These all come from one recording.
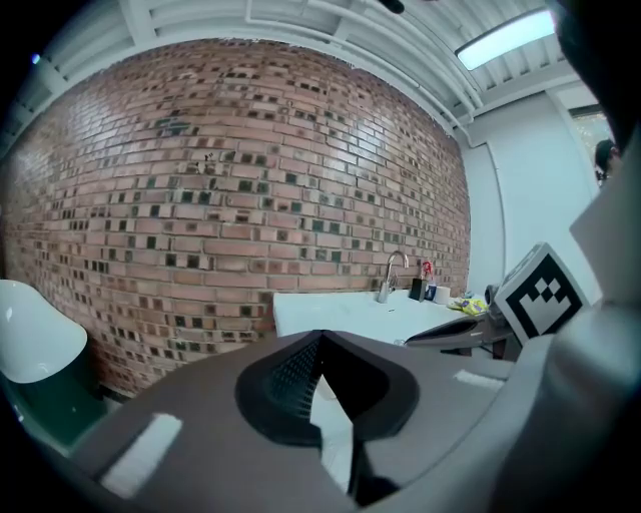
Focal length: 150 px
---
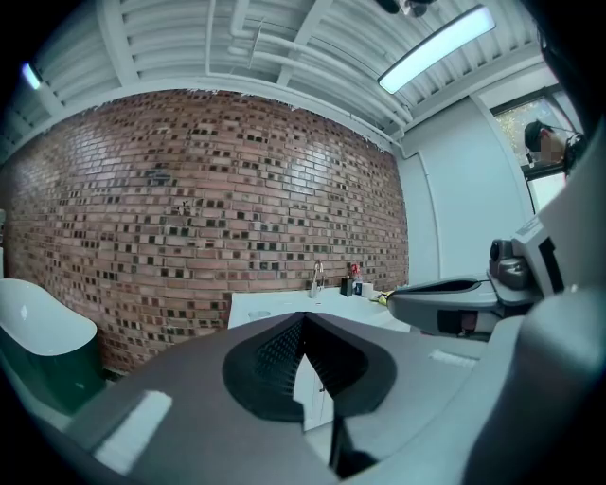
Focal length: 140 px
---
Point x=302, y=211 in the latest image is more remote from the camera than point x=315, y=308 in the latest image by 247 mm.
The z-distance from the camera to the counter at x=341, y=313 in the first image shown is 545 mm.
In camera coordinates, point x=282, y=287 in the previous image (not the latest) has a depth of 584 mm.
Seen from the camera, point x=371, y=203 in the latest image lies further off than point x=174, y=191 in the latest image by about 670 mm.
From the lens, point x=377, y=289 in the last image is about 1262 mm away.
